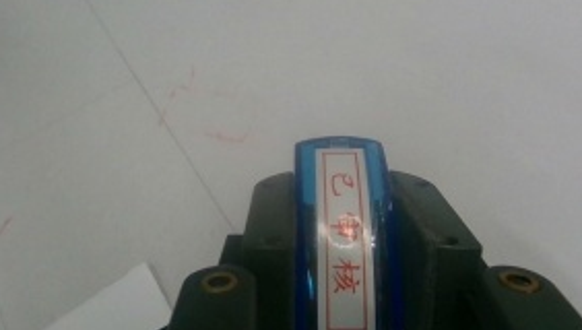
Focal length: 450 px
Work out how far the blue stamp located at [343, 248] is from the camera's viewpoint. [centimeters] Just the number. 8.7
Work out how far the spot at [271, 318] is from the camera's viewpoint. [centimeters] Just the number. 7.8
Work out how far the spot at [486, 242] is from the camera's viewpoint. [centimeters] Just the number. 16.6
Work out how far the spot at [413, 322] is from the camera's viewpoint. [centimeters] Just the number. 8.0
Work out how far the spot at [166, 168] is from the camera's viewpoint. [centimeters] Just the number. 19.6
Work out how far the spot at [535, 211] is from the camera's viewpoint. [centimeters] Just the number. 17.0
